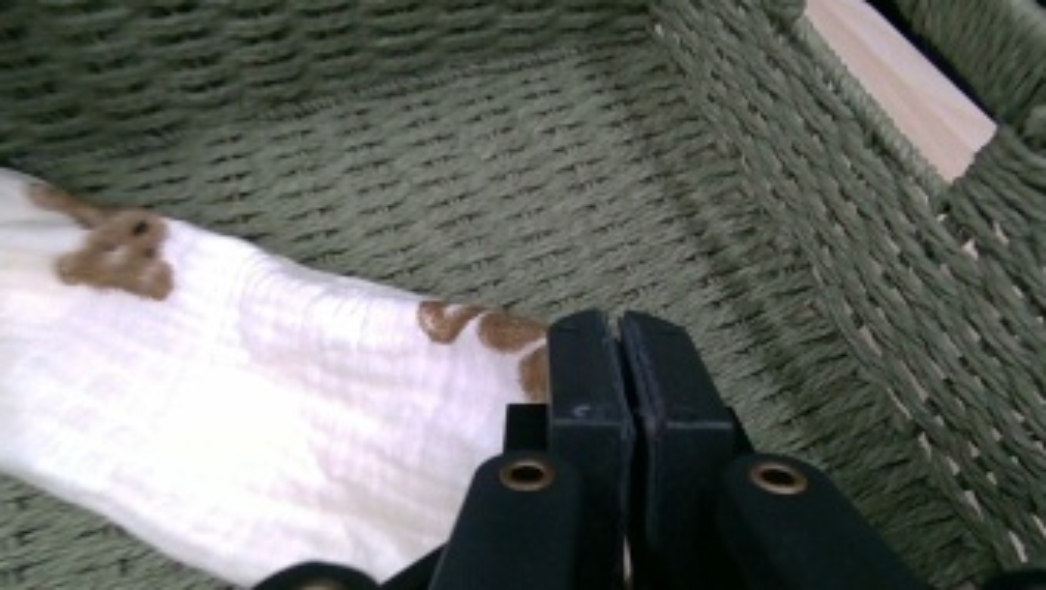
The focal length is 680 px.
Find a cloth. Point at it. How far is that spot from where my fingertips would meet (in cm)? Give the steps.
Where the fingertips would meet: at (598, 355), depth ≈ 11.2 cm
Cloth: at (246, 402), depth ≈ 18.8 cm
Ahead = object depth − fingertip depth = 18.8 − 11.2 = 7.6 cm
Right of the fingertips ≈ -9.2 cm
Down from the fingertips ≈ 1.8 cm
Straight-line distance = √(ahead² + right² + down²) = √(7.6² + (-9.2)² + 1.8²) = 12.1 cm
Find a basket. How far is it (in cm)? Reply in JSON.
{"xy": [554, 131], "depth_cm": 28.1}
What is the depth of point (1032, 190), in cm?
15.3
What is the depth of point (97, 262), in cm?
20.2
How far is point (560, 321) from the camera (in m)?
0.110
